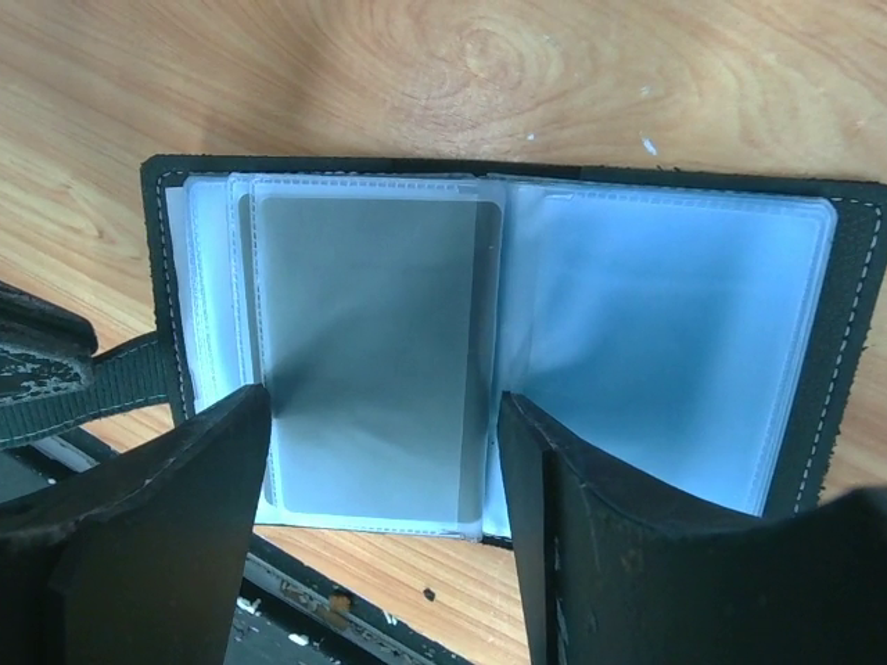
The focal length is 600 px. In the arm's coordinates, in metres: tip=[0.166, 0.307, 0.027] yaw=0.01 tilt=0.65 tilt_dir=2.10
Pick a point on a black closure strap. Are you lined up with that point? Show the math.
Black closure strap: pixel (128, 387)
Spot straight below the gripper: (381, 401)
Error right in the image ≈ -0.061 m
Error up in the image ≈ 0.004 m
Image right, in the arm's axes = (cos(yaw), sin(yaw)) = (cos(0.01), sin(0.01)) = (1.000, 0.010)
Image up, in the arm's axes = (-sin(yaw), cos(yaw)) = (-0.010, 1.000)
Move = error right × image right + error up × image up = -0.061 × (1.000, 0.010) + 0.004 × (-0.010, 1.000) = (-0.061, 0.003) m
Target = tip + move = (0.166, 0.307) + (-0.061, 0.003) = (0.105, 0.310) m
Distance to move = √((-0.061)² + 0.003²) = 0.061 m
Lined up (within 0.02 m)? 0.061 ≥ 0.02, so no
